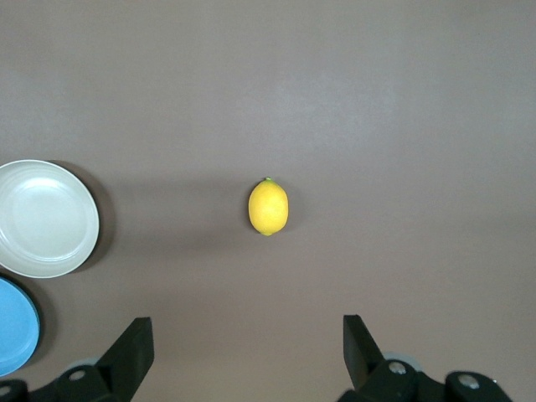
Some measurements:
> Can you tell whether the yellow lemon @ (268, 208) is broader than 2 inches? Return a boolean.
True
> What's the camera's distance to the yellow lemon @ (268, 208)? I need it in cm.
About 49.5 centimetres.
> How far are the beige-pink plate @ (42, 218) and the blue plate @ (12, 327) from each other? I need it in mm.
About 211 millimetres.
